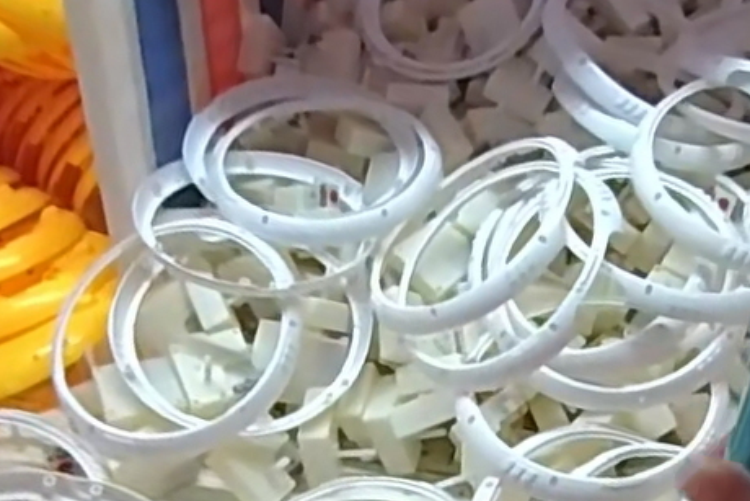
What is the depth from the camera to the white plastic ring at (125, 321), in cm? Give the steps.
Opposite edges: (55, 320), (268, 416)
True size parallel to the image plane ≈ 17.1 cm
Size in the image = √((268 - 55)² + (416 - 320)²) = 234 px
Focal length ≈ 930 px
Depth = focal length × true size / size in the image = 930 × 17.1 / 234 = 68.0 cm
